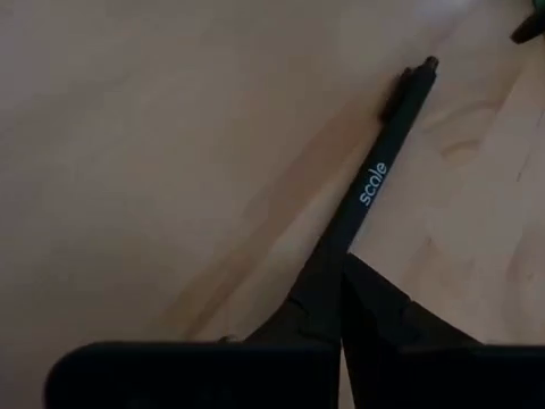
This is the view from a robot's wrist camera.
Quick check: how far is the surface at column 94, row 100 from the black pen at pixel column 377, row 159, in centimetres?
It's about 9.4 centimetres.
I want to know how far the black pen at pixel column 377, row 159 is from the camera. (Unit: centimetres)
That's 13.6 centimetres.
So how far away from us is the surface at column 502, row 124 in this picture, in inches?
It's roughly 7.0 inches from the lens.
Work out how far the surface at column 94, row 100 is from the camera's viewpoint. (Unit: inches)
That's 4.3 inches.
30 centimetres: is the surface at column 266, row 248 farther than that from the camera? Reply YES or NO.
NO
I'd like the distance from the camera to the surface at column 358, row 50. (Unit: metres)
Its depth is about 0.150 metres.
